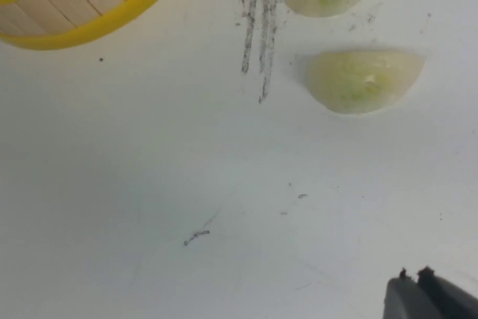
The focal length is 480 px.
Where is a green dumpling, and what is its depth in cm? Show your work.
Location: (362, 79)
Opposite edges: (304, 82), (415, 80)
Apparent size = sqrt((415 - 304)**2 + (82 - 80)**2) = 111 px
True size ~ 5.4 cm
Depth = focal length * true size / apparent size = 480 * 5.4 / 111 = 23.4 cm
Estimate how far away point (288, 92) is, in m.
0.254
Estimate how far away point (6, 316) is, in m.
0.283
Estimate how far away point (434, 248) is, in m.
0.218
